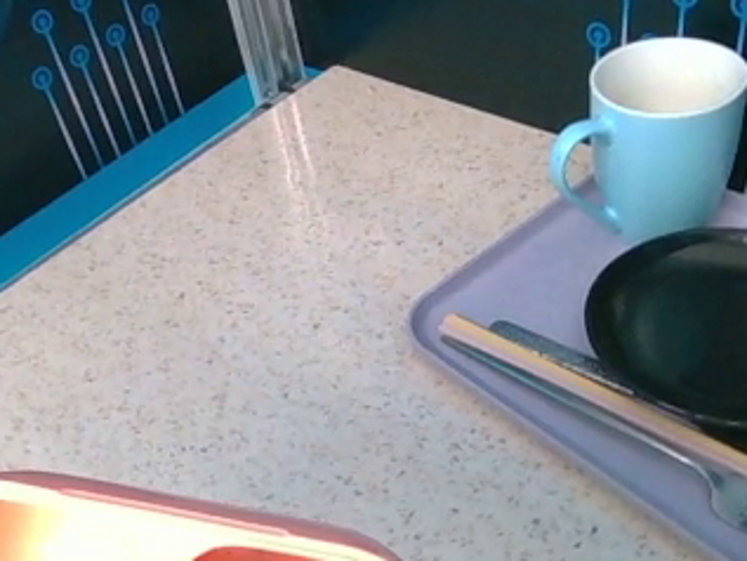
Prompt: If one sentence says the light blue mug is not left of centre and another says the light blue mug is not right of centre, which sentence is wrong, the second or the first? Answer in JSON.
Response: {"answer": "the second"}

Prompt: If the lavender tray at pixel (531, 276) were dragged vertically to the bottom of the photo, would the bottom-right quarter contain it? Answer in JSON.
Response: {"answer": "yes"}

